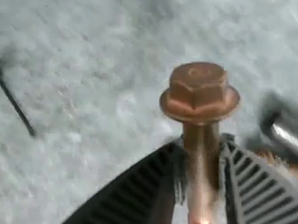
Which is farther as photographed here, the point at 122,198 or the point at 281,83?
the point at 281,83

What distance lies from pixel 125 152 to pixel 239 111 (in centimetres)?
6.2

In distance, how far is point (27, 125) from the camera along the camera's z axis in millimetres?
200

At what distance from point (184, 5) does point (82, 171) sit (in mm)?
96

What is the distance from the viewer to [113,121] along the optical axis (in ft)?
0.667

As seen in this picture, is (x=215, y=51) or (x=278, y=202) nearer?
(x=278, y=202)

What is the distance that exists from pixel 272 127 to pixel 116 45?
87 mm

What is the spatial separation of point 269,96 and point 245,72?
0.75 inches

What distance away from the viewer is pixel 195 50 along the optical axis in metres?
0.205

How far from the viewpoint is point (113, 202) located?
0.103 m

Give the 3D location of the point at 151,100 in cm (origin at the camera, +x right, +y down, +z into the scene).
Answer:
(0.1, -0.6, 20.5)

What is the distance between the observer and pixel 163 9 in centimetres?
20.2

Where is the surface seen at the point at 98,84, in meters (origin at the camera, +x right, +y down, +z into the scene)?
(-0.024, -0.013, 0.202)

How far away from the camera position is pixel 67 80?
0.200 m

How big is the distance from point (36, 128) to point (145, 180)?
0.338 feet

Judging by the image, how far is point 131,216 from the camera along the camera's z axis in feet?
0.327

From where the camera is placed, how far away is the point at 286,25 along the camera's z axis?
210 millimetres

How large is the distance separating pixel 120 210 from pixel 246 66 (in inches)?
5.15

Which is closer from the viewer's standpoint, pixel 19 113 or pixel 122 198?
pixel 122 198

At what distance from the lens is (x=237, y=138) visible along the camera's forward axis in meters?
0.211

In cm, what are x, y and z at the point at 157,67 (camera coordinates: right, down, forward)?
(0.4, -2.2, 20.4)
